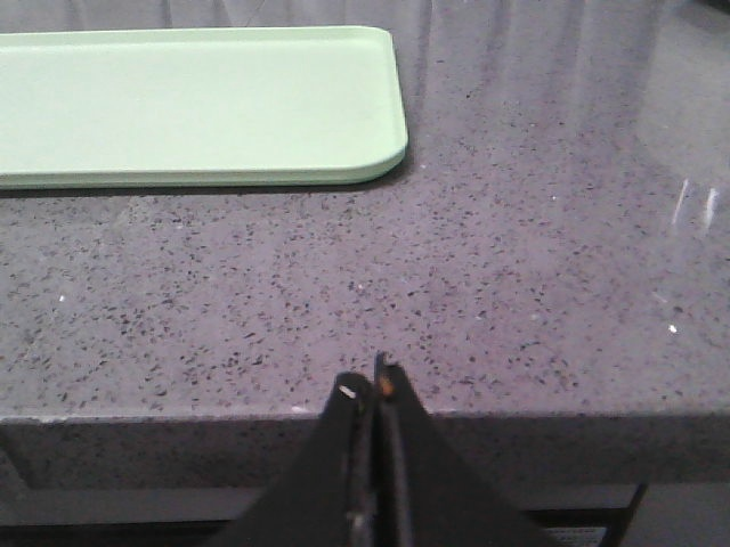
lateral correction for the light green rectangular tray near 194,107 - Left by 4.4 inches.
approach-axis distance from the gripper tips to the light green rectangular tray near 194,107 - 10.8 inches.
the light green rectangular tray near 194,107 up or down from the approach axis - Up.
